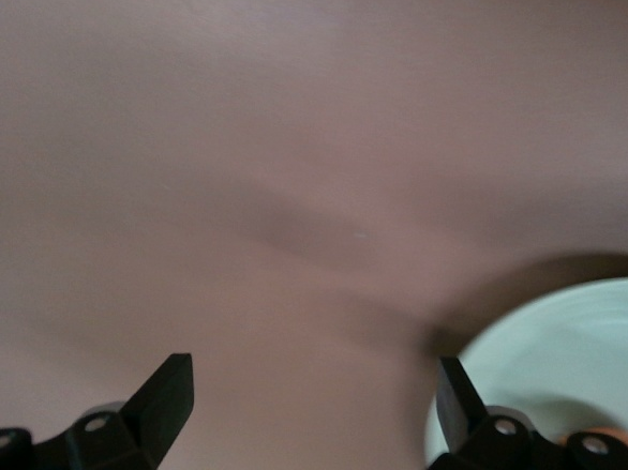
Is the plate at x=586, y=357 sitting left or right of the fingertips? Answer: right
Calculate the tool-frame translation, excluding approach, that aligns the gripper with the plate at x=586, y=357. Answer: right by 15.7 centimeters and down by 3.6 centimeters
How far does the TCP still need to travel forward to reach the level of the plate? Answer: around 8.0 centimeters
